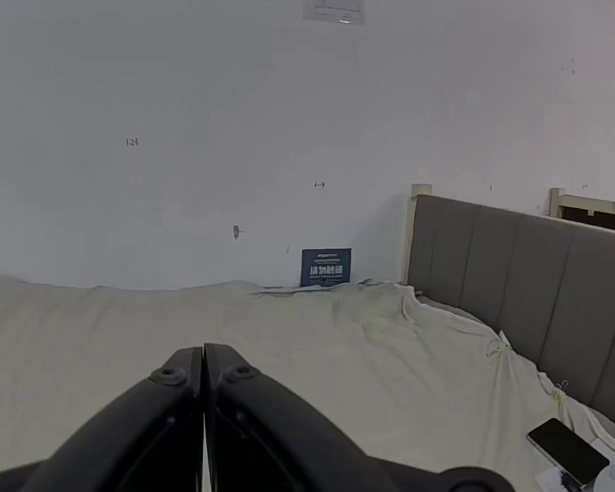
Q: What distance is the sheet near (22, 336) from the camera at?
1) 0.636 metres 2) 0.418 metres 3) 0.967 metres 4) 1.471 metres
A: 1
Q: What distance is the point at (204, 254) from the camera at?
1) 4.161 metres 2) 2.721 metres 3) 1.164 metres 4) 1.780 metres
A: 3
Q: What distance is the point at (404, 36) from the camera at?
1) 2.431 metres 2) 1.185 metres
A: 2
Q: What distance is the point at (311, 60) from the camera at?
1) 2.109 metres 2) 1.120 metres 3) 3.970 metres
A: 2
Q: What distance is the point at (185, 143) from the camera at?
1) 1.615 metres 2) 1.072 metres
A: 2
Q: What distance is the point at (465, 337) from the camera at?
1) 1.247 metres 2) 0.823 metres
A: 2
